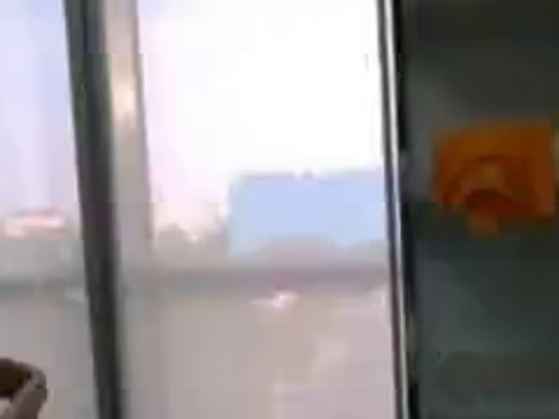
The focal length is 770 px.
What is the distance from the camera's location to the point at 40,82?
1890mm

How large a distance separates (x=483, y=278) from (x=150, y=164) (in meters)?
0.812

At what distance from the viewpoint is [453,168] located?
1.129 m

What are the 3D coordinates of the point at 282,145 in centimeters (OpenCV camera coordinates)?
(1.1, -13.9, 176.5)

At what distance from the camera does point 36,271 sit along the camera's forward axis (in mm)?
1888

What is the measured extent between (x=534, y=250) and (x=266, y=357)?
0.658 m

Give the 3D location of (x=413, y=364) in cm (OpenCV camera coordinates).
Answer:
(18.5, 21.3, 103.2)

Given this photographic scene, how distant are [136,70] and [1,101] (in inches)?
13.53

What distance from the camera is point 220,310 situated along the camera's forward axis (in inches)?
70.44

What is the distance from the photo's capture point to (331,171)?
174.0 centimetres

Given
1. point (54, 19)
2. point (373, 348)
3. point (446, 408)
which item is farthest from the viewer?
point (54, 19)

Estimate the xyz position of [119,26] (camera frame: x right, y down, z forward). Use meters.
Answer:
(-0.361, -0.411, 1.848)

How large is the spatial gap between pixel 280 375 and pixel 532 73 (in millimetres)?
849

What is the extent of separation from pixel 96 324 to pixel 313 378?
1.732ft

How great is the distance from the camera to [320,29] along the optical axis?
175.2 centimetres

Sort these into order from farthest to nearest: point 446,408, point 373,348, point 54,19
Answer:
point 54,19, point 373,348, point 446,408

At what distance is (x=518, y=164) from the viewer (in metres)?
1.108

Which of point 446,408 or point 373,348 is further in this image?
point 373,348

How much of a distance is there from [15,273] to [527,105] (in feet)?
4.074

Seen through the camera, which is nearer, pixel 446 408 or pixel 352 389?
pixel 446 408

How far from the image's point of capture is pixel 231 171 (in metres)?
1.790

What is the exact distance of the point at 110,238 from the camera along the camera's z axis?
1.837 meters

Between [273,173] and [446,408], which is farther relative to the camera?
[273,173]
